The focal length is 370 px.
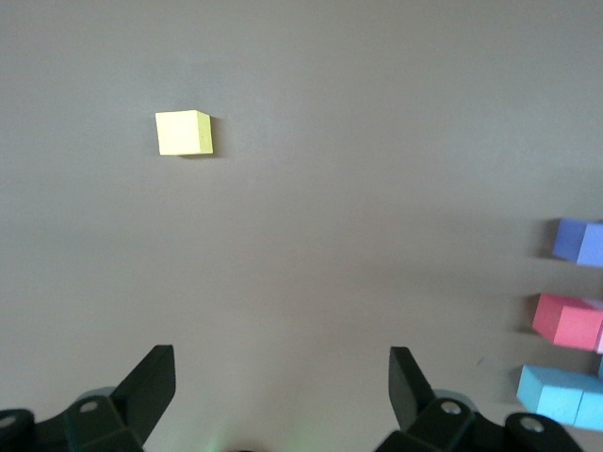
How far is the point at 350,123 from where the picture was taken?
0.566 metres

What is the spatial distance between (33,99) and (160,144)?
0.260 meters

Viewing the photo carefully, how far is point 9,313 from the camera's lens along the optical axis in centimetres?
67.0

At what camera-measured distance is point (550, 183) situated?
22.13 inches

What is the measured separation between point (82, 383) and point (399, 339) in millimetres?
595

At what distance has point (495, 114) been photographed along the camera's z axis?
0.550 m

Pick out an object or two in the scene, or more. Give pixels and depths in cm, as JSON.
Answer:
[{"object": "loose yellow cube", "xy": [183, 133], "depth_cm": 52.5}]

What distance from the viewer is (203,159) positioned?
1.945ft

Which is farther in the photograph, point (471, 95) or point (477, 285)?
point (477, 285)

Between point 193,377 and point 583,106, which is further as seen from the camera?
point 193,377

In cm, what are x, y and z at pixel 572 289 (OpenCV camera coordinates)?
(43.7, 9.7, 59.1)

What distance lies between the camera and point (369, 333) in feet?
2.057

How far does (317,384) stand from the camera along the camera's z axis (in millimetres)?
652

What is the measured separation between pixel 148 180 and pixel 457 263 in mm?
528

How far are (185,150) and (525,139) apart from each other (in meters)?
0.512

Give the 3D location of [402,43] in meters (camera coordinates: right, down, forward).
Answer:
(0.147, -0.278, 0.541)

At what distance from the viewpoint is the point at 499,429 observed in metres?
0.104

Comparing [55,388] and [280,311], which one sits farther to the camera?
[55,388]
